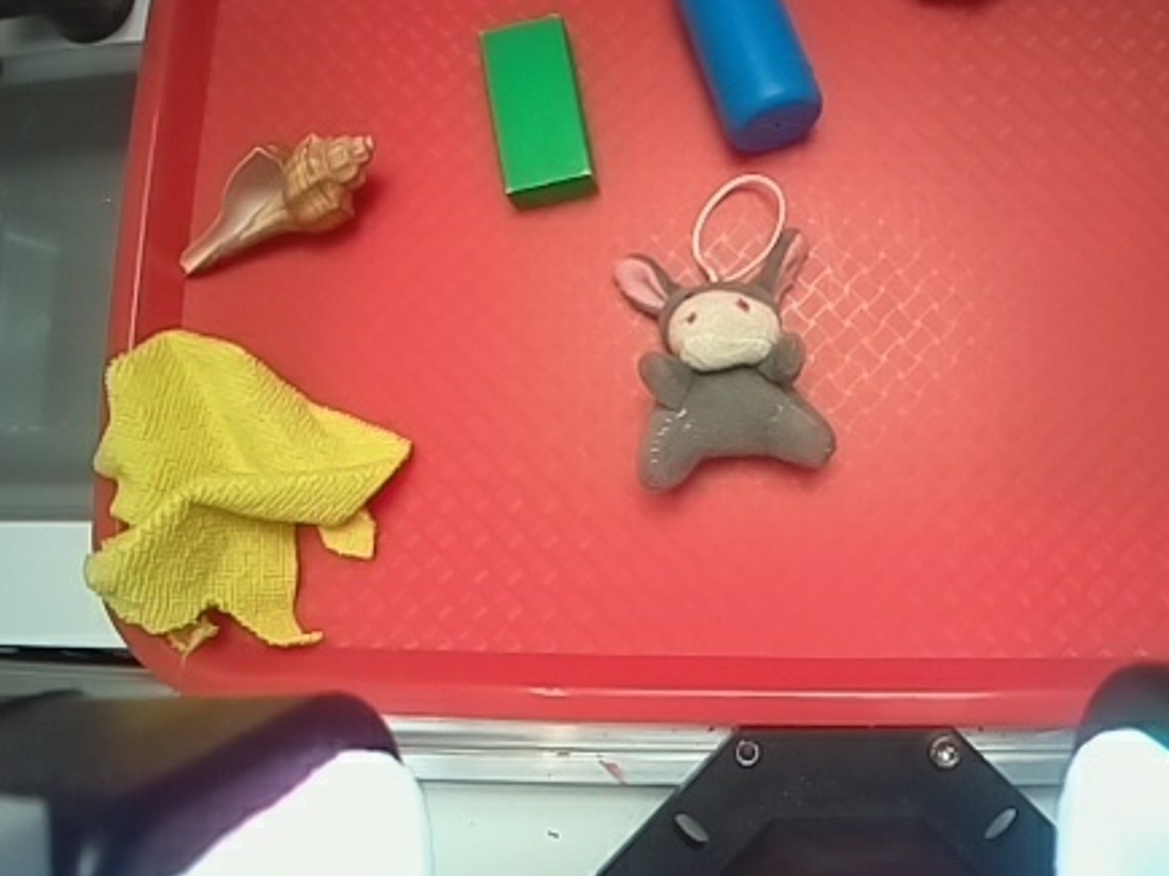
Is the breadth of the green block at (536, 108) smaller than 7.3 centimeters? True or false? True.
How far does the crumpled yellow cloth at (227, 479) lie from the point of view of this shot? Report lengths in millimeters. About 276 millimeters.
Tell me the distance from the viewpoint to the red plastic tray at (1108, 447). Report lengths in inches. About 11.8 inches.
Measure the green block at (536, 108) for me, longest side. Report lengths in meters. About 0.063 meters.
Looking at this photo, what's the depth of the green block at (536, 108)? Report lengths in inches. About 11.7 inches.
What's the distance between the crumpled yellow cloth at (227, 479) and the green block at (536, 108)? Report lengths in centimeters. About 15.8 centimeters.
